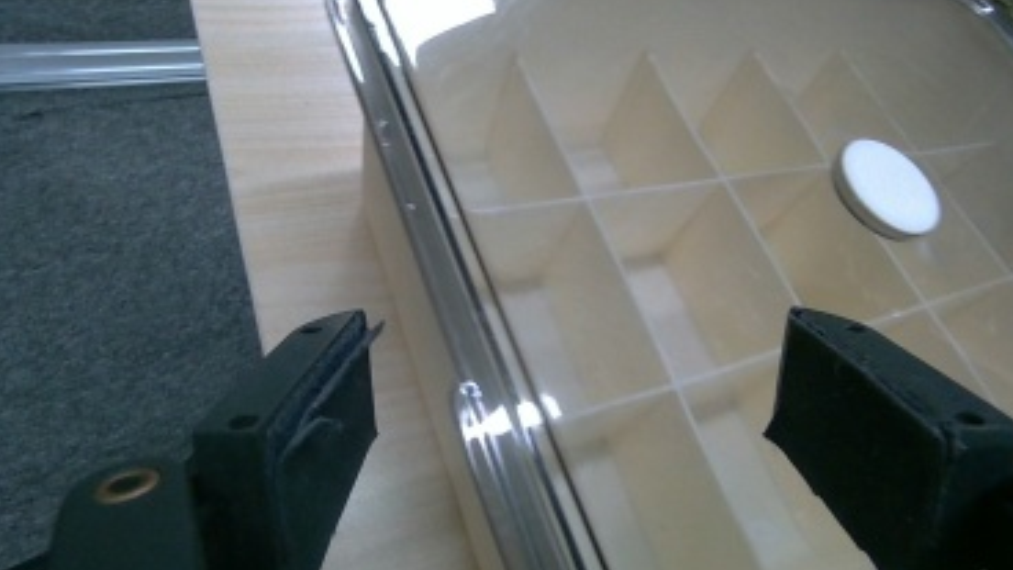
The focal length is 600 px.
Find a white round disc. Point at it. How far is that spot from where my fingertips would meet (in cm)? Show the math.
Where the fingertips would meet: at (569, 347), depth ≈ 11.4 cm
White round disc: at (887, 188), depth ≈ 17.9 cm
Ahead = object depth − fingertip depth = 17.9 − 11.4 = 6.5 cm
Right of the fingertips ≈ 10.2 cm
Down from the fingertips ≈ -4.4 cm
Total distance = √(ahead² + right² + down²) = √(6.5² + 10.2² + (-4.4)²) = 12.9 cm
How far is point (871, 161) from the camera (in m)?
0.183
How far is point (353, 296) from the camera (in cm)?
20.1
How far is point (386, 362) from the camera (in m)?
0.194
